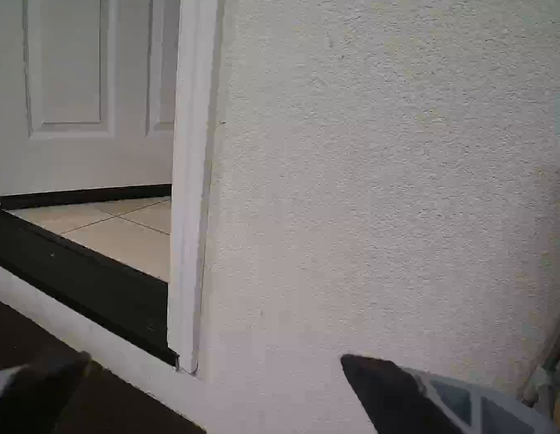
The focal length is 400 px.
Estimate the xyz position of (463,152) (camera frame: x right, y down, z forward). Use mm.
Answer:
(170, -61, 386)

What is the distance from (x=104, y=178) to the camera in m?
1.191

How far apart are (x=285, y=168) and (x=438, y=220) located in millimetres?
170

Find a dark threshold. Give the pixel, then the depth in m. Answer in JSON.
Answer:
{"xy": [64, 273], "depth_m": 0.787}

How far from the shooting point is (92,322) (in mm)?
715

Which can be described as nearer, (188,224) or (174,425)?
(188,224)

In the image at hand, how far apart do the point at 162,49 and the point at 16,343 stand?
921 mm

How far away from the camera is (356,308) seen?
18.47 inches

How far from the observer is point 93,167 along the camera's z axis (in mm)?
1161

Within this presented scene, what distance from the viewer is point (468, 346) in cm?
42.1

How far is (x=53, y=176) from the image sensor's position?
1.092m

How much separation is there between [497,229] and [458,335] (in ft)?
0.389

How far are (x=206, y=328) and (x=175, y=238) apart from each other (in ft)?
0.482

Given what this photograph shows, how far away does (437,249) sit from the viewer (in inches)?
16.36

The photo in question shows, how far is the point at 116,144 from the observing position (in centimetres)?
118.7

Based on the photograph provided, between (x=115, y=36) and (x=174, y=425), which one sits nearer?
(x=174, y=425)

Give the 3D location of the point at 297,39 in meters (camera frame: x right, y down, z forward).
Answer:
(0.021, -0.186, 0.428)

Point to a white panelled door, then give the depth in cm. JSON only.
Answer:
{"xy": [85, 43], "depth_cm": 104.2}
